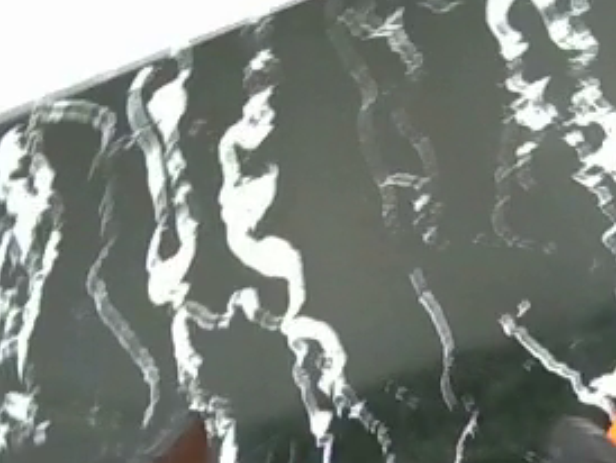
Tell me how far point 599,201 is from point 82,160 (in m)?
0.223

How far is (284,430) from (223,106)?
14.0 centimetres

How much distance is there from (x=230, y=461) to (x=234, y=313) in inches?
2.33

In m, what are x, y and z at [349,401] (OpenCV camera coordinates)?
(0.016, 0.065, 0.329)

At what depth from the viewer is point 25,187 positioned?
16.12 inches

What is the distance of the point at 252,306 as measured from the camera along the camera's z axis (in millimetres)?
354

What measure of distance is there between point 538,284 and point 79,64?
22.2 centimetres

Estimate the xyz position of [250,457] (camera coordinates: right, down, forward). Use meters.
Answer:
(-0.022, 0.088, 0.337)

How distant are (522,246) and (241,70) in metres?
0.144

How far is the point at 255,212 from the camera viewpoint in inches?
14.36

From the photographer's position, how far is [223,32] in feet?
1.293

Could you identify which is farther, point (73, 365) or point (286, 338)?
point (73, 365)

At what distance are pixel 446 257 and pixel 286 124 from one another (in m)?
0.090

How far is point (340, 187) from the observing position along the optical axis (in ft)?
1.162

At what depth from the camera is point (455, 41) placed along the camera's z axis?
35.3 cm

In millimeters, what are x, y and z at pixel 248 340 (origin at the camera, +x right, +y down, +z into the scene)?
(-23, 44, 351)

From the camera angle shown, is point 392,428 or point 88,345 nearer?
point 392,428

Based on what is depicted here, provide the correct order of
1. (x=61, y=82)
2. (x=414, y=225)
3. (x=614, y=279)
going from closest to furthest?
(x=614, y=279)
(x=414, y=225)
(x=61, y=82)

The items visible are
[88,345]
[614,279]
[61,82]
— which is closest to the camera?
[614,279]

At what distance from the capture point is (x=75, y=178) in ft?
1.317

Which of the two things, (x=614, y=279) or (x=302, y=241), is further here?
(x=302, y=241)

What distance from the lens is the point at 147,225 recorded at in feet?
1.252

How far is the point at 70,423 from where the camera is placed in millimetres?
369
